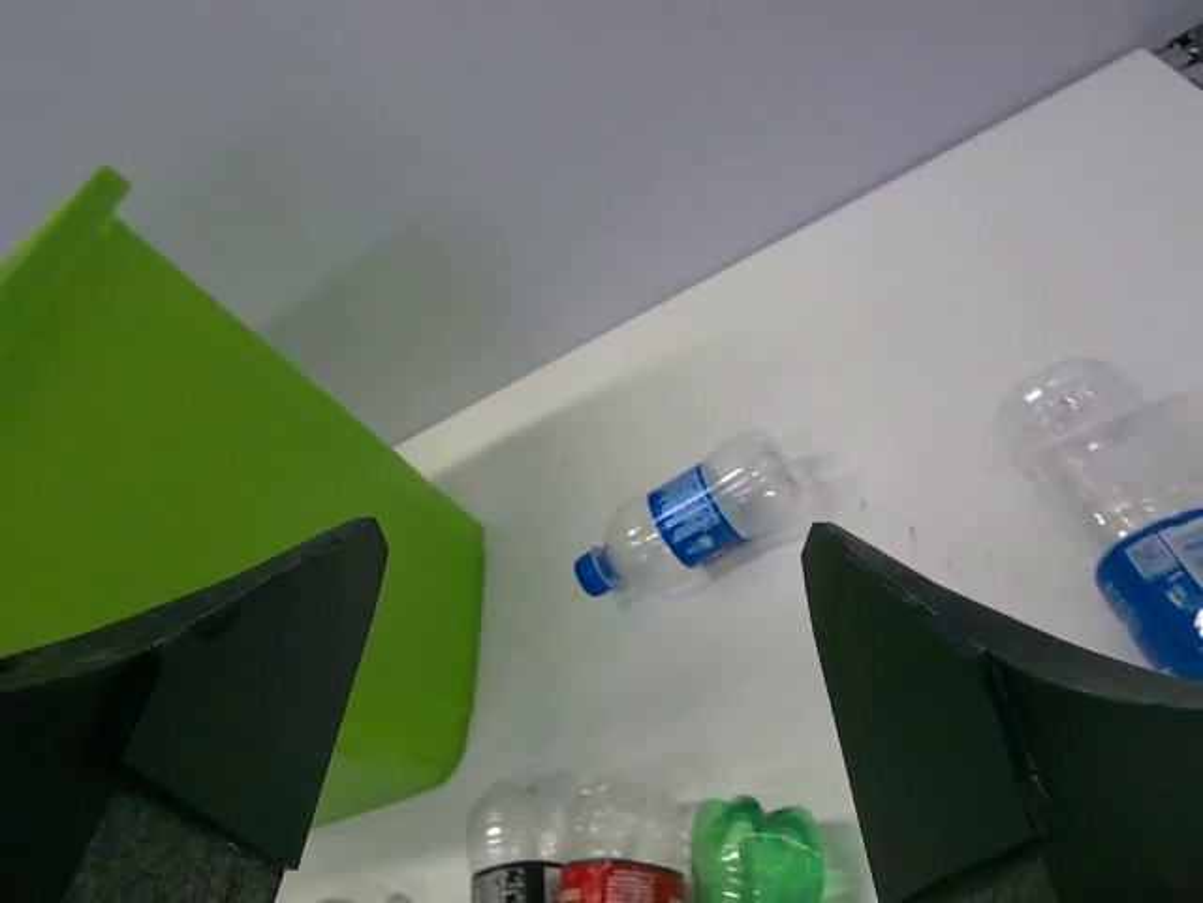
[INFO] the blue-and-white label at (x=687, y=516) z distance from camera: 447 millimetres
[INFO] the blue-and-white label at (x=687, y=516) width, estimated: 39 millimetres
